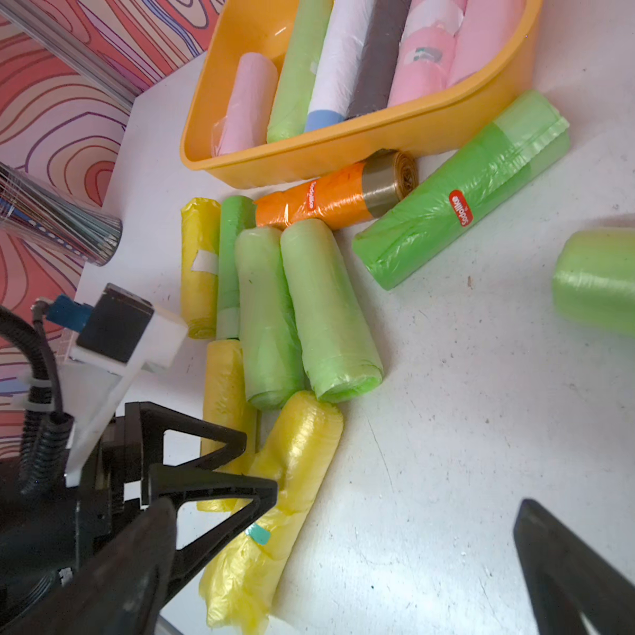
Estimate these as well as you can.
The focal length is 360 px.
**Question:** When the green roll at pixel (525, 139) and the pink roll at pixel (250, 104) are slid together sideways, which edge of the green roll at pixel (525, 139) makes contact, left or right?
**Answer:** Left.

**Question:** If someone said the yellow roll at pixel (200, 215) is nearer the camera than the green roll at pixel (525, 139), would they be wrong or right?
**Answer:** Wrong.

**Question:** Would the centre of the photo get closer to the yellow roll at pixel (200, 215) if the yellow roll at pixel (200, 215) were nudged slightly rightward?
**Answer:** Yes.

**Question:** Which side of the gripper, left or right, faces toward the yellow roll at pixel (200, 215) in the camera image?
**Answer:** Left.

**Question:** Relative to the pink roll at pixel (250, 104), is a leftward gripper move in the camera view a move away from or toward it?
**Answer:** Toward.

